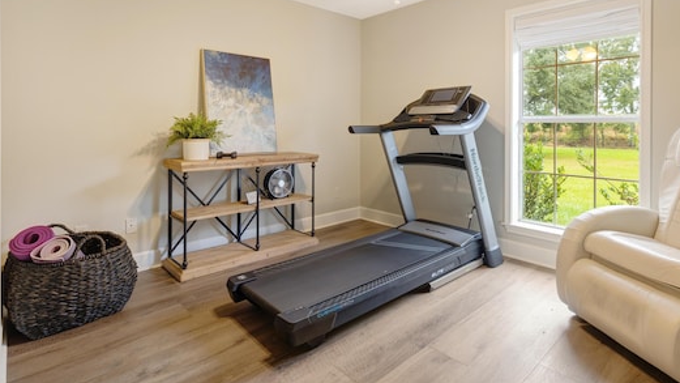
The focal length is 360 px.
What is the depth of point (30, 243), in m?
2.112
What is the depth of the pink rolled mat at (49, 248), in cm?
205.5
